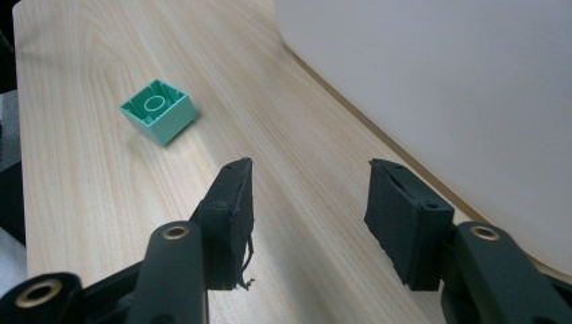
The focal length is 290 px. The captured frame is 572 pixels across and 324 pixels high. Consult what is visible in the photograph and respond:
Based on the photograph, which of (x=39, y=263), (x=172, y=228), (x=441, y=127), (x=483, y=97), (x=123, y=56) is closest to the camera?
(x=172, y=228)

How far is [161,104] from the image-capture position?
0.188 metres

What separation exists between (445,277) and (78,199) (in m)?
0.190

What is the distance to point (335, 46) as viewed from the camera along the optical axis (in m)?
0.162

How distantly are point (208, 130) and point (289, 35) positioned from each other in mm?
87

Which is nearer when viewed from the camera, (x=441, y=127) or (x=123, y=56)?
(x=441, y=127)

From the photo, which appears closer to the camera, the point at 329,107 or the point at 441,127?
the point at 441,127

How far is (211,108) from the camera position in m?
0.204

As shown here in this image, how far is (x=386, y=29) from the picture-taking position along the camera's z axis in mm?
123

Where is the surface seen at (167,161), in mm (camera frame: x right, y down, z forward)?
(-73, 0, 181)

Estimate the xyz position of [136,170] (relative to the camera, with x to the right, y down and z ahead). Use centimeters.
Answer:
(-9.1, 0.6, 18.0)

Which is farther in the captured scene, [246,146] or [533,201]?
[246,146]

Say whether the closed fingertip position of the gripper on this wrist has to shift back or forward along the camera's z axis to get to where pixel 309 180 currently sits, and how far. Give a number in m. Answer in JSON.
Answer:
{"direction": "forward", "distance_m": 0.052}

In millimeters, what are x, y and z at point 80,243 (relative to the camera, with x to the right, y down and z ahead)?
(-110, 44, 155)

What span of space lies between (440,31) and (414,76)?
0.024 metres

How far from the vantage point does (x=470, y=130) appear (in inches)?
4.47

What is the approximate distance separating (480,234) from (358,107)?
119 mm

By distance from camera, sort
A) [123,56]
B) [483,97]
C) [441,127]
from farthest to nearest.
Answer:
[123,56]
[441,127]
[483,97]

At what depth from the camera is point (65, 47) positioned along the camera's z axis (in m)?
0.269

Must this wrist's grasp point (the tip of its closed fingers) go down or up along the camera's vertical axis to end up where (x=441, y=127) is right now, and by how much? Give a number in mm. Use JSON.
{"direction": "up", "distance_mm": 21}

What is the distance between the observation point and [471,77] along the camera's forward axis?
10.0 cm

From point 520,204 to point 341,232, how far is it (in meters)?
0.073

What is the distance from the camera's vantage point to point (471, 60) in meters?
0.097

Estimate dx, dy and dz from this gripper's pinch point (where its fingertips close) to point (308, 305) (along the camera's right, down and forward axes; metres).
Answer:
(0.001, 0.057, 0.016)

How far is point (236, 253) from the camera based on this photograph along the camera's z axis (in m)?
0.074

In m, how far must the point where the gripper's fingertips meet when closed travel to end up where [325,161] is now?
0.060

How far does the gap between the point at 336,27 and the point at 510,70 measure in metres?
0.088
